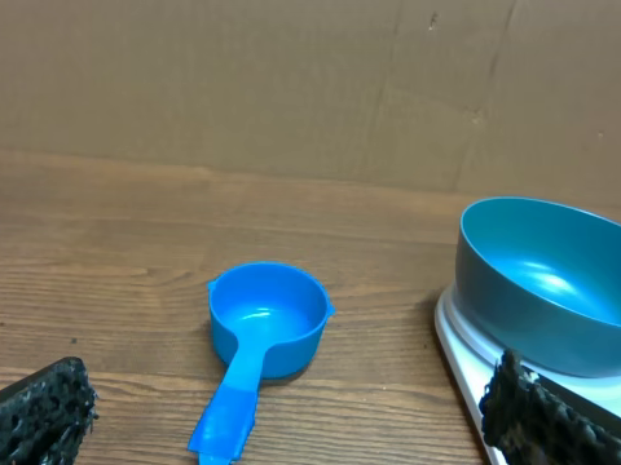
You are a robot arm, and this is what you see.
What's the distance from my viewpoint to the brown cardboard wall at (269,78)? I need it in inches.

21.9

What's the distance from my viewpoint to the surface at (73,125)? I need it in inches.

22.2

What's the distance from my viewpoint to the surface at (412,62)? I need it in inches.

22.0

